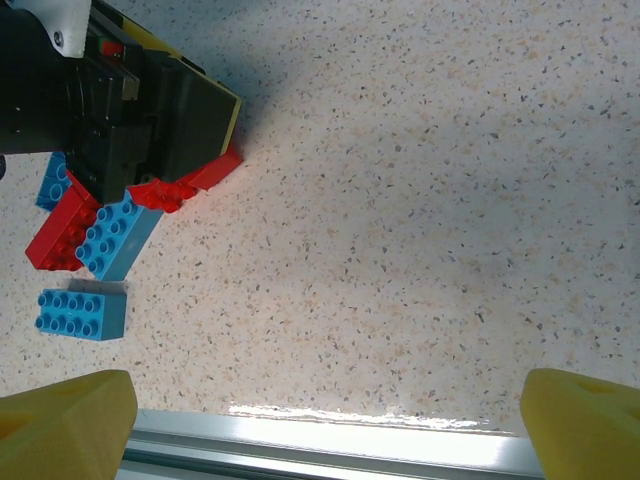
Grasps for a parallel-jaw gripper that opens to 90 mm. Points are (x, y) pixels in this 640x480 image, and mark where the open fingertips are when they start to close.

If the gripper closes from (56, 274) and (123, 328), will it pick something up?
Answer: No

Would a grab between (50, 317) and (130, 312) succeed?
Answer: Yes

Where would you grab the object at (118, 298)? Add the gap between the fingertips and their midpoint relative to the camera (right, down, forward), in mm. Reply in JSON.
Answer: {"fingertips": [[84, 349], [90, 276]], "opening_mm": 53, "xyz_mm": [-173, 51, 288]}

